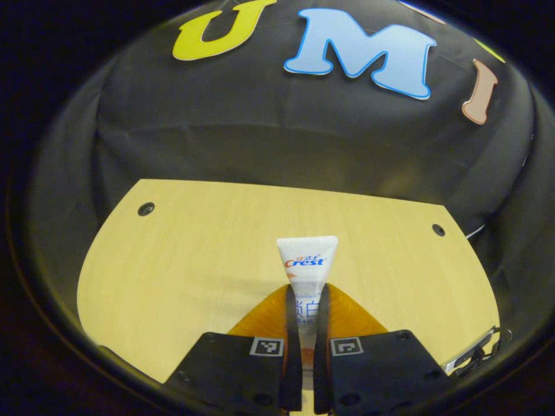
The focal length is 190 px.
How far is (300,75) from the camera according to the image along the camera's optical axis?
1.238 ft

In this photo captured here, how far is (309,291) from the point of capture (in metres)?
0.13

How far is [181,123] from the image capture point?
1.636ft

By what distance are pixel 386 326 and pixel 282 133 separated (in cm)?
60.3

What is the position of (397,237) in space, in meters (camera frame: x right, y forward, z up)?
(0.330, 0.425, -0.094)

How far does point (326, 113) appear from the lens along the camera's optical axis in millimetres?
442

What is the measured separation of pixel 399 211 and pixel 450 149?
13.75 inches

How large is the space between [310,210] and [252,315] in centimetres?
42.8

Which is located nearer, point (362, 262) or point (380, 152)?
point (362, 262)

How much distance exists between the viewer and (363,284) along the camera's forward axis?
0.32 meters

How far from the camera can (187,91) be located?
42.2cm

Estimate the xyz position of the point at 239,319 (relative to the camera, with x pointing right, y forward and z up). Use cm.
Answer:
(-7.7, 26.2, -21.8)

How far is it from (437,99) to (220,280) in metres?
0.82

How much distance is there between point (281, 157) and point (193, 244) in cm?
37.7

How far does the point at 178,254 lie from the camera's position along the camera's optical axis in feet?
1.20

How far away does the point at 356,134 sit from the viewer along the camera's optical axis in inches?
18.40

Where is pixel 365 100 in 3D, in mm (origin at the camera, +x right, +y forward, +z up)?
(235, 394, 353)

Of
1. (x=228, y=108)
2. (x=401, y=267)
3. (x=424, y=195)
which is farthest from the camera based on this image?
(x=424, y=195)

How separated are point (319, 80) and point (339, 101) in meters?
0.09

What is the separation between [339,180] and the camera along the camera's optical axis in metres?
0.57

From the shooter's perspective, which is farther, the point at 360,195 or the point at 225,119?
the point at 360,195

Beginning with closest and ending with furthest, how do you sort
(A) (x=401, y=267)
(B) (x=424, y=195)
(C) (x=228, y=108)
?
(A) (x=401, y=267), (C) (x=228, y=108), (B) (x=424, y=195)

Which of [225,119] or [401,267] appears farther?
[225,119]
